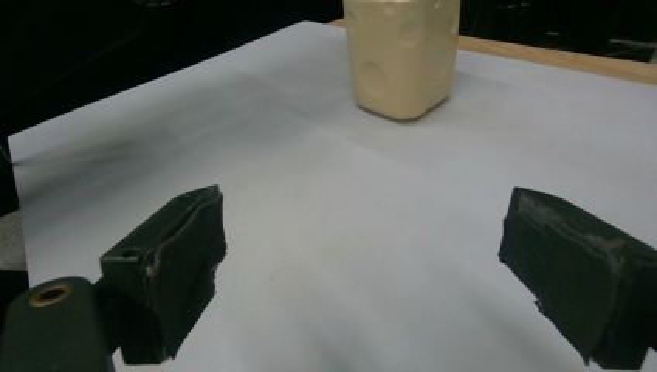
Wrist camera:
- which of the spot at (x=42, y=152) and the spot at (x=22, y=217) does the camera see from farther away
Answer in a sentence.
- The spot at (x=42, y=152) is further away.
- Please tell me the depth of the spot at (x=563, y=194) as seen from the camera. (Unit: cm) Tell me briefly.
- Looks like 22.6 centimetres.
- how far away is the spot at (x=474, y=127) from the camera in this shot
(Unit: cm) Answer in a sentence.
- That's 30.0 centimetres.
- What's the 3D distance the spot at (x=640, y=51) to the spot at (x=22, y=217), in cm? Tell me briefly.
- Close to 211.1 centimetres.
